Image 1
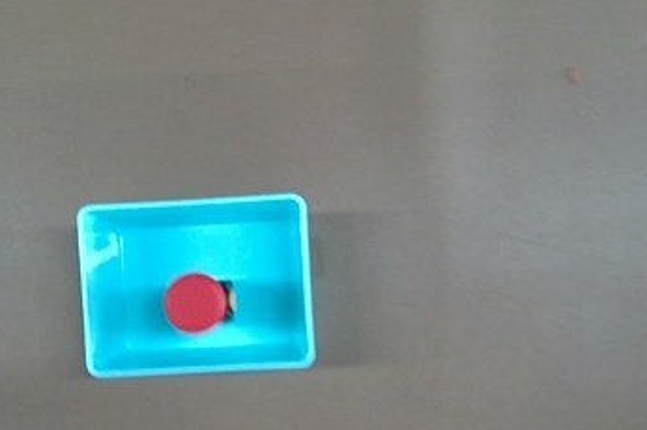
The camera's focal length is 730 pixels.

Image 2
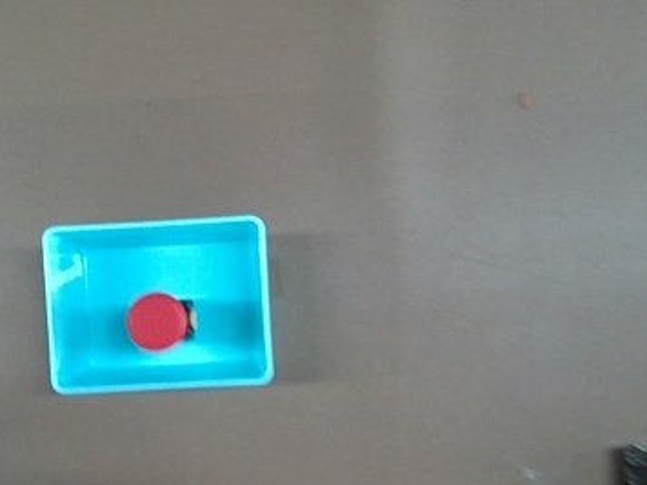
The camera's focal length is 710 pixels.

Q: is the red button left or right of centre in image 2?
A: left
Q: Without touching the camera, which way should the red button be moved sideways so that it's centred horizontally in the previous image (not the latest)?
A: right
